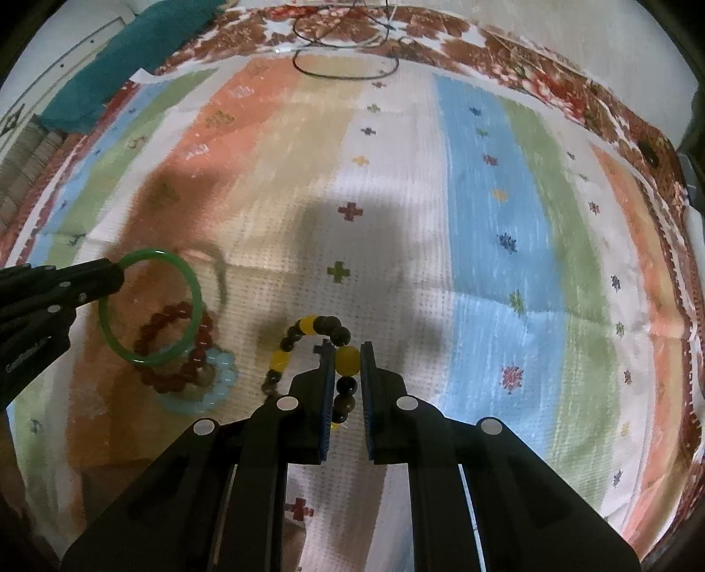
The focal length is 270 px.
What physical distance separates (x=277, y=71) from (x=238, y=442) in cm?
45.9

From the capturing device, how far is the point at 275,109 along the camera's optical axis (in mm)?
268

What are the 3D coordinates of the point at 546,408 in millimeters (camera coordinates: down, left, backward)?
(96, -155, -159)

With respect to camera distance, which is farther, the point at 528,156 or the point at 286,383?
the point at 528,156

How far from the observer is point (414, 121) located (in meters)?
0.268

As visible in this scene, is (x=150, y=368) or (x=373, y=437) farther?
(x=150, y=368)

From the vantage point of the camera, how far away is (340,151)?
24.1 centimetres

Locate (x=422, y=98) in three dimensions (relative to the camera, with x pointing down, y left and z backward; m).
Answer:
(-0.257, -0.096, -0.293)

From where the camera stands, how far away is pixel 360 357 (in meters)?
0.112

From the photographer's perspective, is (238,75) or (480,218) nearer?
(480,218)

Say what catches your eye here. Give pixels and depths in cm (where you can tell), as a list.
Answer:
- red bead bracelet (176, 313)
- striped cloth (397, 220): 21.2 cm
- yellow-and-dark bead bracelet (309, 328)

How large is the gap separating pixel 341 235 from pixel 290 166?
0.306ft

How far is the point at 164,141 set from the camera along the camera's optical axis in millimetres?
249

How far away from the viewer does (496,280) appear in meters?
0.194

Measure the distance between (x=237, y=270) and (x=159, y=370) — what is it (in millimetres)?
98

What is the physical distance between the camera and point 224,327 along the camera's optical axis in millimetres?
177

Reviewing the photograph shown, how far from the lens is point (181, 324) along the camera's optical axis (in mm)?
176

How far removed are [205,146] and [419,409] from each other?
317 millimetres
